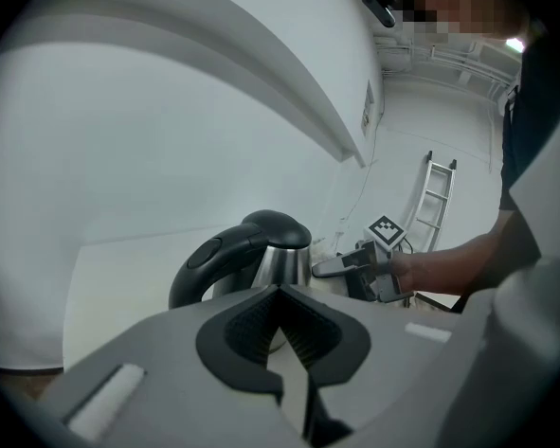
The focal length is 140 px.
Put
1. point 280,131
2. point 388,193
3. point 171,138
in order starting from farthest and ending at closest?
point 388,193 > point 280,131 > point 171,138

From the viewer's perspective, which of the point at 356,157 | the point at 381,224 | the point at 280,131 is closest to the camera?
the point at 381,224

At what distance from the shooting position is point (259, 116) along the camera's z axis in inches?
19.46

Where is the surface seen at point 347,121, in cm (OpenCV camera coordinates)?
(44.4, -67.4, 76.3)

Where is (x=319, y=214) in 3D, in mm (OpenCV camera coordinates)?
(411, -97, 1443)

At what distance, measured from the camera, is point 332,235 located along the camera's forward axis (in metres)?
1.912

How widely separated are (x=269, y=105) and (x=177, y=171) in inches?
18.00

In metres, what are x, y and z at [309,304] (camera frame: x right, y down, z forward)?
(0.017, 0.048, 0.078)

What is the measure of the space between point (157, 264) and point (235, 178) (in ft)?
1.339

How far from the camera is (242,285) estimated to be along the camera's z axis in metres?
0.150

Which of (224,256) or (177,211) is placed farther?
(177,211)

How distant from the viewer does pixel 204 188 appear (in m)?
0.469

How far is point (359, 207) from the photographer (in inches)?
72.38

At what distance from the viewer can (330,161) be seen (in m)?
1.140

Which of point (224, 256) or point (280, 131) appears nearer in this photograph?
point (224, 256)

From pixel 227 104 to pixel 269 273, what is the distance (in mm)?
547

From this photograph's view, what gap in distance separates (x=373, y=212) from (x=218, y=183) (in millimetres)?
1956

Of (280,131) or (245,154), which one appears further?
(280,131)

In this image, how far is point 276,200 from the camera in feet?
2.665

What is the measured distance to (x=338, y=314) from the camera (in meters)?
0.065

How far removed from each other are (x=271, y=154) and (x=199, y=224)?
1.462ft

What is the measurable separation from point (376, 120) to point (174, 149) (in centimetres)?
227.4

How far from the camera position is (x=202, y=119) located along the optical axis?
35.6 cm
